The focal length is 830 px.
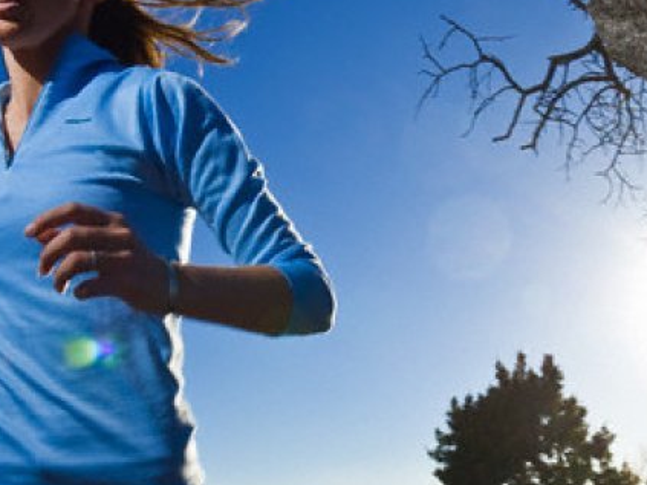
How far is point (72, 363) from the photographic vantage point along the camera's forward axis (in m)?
1.45

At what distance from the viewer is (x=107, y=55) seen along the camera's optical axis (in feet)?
5.90

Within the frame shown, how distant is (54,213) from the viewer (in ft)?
3.51

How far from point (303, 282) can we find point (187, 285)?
23cm

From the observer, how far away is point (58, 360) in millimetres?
1458

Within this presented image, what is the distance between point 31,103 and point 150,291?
0.84m

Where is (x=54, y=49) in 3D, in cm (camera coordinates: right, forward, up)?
(-56, 187, 40)

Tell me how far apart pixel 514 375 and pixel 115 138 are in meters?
17.7

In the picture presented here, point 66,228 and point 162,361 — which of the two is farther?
point 162,361

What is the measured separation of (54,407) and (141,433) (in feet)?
0.52

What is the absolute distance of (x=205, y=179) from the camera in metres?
1.52

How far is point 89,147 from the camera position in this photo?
5.09 ft

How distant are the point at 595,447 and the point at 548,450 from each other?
3.35 ft

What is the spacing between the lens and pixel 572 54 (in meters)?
5.64

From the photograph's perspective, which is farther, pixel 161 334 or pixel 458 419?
pixel 458 419

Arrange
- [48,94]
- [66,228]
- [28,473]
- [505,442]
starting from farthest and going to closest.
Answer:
[505,442], [48,94], [28,473], [66,228]

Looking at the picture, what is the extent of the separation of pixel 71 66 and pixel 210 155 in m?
0.40

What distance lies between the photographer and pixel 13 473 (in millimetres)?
1423

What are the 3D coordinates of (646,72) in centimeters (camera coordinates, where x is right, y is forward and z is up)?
(122, 311, 64)

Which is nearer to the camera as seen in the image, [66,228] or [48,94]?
[66,228]

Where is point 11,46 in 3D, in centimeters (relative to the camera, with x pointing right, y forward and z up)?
(-63, 182, 39)

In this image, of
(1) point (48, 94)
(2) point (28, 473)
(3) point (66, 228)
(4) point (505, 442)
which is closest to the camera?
(3) point (66, 228)

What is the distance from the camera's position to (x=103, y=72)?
5.63 ft
